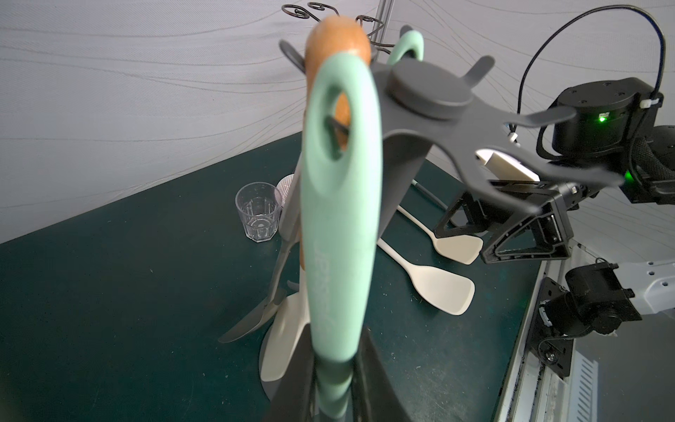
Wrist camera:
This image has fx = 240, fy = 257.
1. how far away is point (90,204) from the camera in this shot
Options: 0.214 meters | 0.047 meters | 0.100 meters | 0.454 meters
0.454 meters
2. Give me the range from the camera to point (609,127).
Options: 0.232 meters | 0.054 meters | 0.112 meters
0.232 meters
3. Point (251,335) or point (453,19), farther from camera?
Options: point (251,335) | point (453,19)
point (453,19)
4. What's the range from the camera to point (137,98)?
Options: 0.269 meters | 0.171 meters | 0.424 meters | 0.667 meters
0.424 meters
